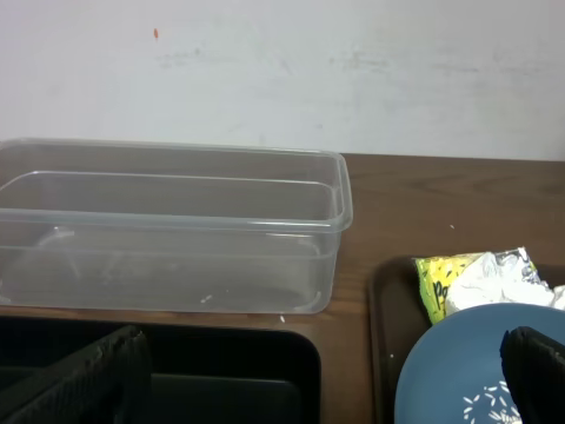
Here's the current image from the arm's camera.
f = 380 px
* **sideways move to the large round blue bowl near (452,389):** right by 8.5 centimetres
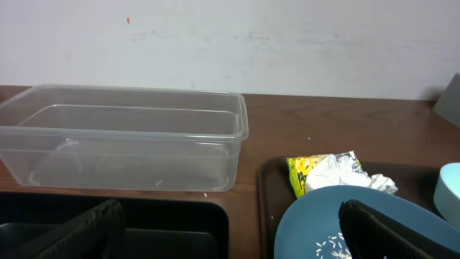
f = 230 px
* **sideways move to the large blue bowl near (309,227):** right by 8.6 centimetres
